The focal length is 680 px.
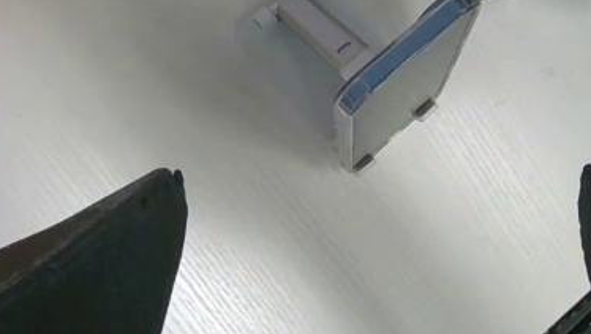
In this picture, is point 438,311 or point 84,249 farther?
point 438,311

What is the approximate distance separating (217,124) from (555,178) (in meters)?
0.23

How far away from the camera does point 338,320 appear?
435 mm

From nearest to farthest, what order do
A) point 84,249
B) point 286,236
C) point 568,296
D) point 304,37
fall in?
point 84,249 < point 304,37 < point 286,236 < point 568,296

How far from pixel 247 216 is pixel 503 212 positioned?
16.7 cm

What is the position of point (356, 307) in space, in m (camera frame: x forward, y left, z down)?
(0.436, -0.039, 0.087)

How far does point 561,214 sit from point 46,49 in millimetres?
338

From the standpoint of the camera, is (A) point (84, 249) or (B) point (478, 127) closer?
(A) point (84, 249)

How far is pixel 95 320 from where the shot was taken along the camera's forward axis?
0.366 ft

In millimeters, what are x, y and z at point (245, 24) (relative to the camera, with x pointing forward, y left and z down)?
(404, 29, -84)

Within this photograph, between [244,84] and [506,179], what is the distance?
18.2 centimetres

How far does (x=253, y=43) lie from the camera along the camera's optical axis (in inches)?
15.97

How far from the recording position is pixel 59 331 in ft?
0.33

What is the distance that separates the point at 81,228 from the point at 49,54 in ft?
1.00

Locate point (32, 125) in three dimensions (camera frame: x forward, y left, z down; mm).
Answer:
(394, 142, -24)

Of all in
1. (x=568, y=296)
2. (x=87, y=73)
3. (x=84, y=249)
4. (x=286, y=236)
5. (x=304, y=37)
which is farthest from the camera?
(x=568, y=296)

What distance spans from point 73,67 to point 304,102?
13.0cm

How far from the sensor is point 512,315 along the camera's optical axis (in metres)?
0.46

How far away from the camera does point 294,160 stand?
41.9 cm

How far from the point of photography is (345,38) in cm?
35.3

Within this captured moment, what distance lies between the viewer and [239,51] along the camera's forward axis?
0.41 meters

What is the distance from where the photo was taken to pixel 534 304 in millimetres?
456

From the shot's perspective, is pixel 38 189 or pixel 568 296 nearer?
pixel 38 189
